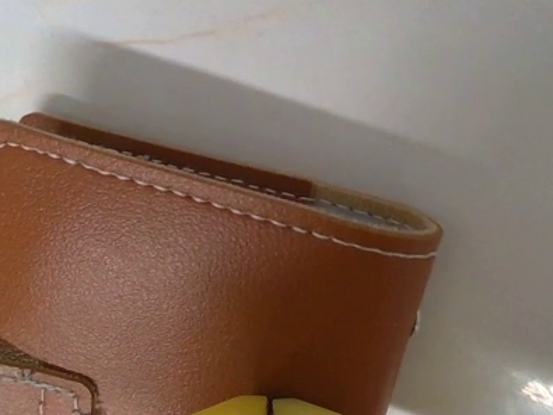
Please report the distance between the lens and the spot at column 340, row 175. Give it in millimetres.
90 mm
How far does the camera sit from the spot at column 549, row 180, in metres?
0.080 m
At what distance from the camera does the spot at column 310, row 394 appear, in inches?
3.3 in
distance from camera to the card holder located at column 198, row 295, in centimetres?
8.1 cm
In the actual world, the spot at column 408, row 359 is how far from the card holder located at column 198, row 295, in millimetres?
39 mm
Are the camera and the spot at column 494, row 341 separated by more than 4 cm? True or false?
true
